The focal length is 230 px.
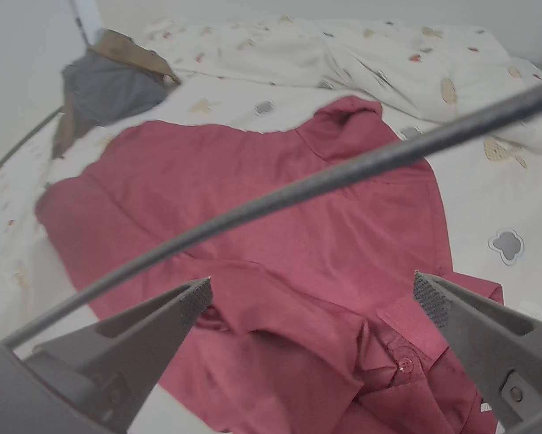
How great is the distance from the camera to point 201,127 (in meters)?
0.40

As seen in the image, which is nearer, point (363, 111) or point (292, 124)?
point (363, 111)

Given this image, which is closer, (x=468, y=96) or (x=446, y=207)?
(x=446, y=207)

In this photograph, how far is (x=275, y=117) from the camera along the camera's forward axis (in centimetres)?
39.9

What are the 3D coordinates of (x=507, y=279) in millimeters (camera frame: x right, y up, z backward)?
(230, -78, -157)

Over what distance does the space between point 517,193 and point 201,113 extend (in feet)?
1.96

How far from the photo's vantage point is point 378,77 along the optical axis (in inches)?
13.68

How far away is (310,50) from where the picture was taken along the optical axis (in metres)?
0.42

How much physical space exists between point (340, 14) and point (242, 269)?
993 millimetres

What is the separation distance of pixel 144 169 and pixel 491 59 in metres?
0.76

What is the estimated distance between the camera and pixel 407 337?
0.14 m

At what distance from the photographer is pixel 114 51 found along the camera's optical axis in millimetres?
456

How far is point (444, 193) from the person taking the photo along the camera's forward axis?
0.761 feet

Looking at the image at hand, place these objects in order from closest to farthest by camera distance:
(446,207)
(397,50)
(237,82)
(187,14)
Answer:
(446,207), (397,50), (237,82), (187,14)

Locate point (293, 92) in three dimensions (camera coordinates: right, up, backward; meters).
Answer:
(0.043, 0.268, -0.451)

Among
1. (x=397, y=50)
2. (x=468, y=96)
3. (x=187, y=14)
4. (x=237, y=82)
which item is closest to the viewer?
(x=468, y=96)

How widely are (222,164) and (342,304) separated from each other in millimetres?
253

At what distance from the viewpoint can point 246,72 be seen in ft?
1.81

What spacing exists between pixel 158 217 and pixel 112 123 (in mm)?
474

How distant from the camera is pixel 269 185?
298 mm

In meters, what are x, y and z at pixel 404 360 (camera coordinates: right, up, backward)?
(0.088, -0.107, -0.136)

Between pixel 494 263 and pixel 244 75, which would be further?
pixel 244 75

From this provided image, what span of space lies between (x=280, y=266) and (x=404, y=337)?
0.404ft
